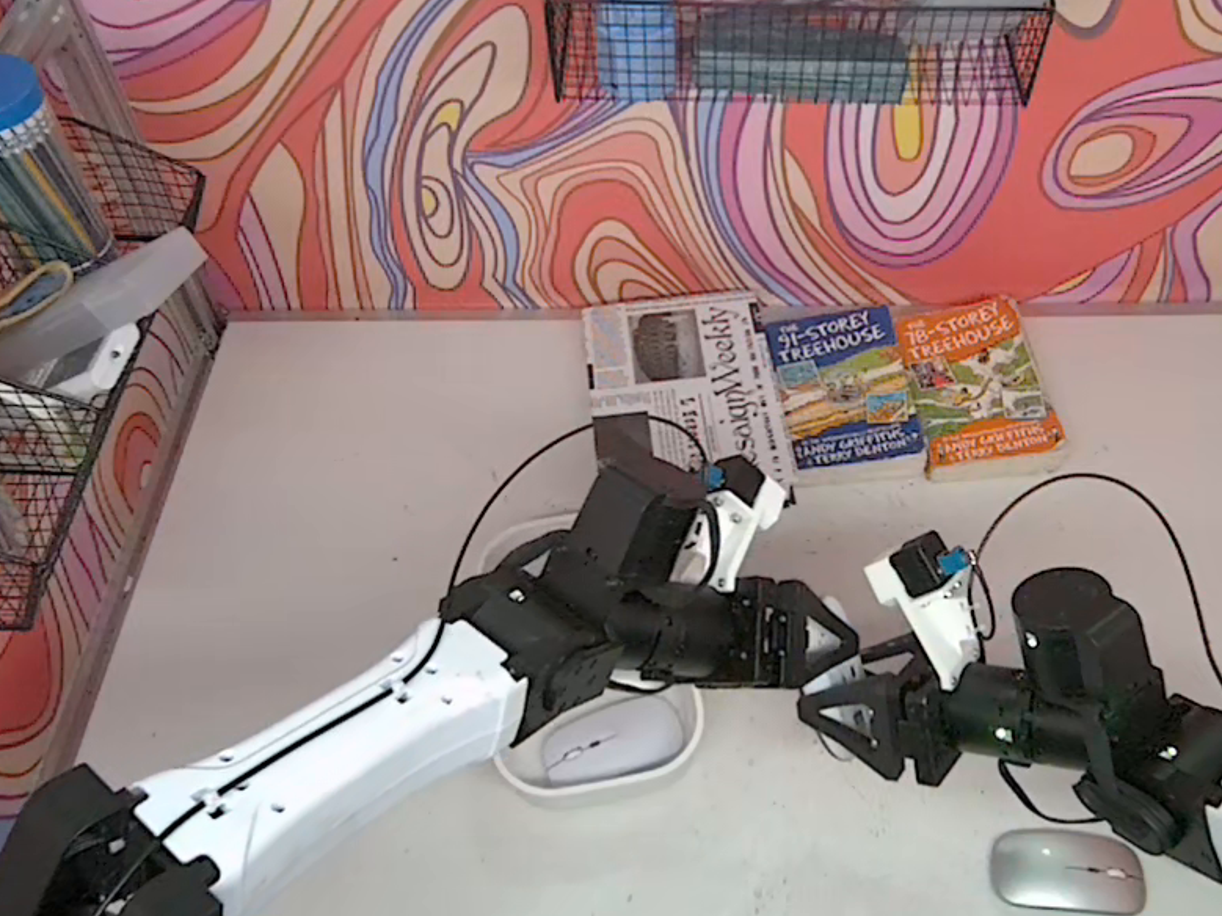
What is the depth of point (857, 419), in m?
1.109
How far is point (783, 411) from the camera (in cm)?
109.9
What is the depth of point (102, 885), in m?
0.477
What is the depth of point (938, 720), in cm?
71.7
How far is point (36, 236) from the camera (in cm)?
76.8
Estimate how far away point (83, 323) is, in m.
0.720
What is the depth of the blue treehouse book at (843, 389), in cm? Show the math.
Edge pixels: (781, 402), (905, 376)
Physical span ≈ 12.5 cm
Span in the image = √((905 - 781)² + (402 - 376)²) = 127 px
Focal length ≈ 1150 px
Depth = focal length · physical span / span in the image = 1150 · 12.5 / 127 = 113.2 cm
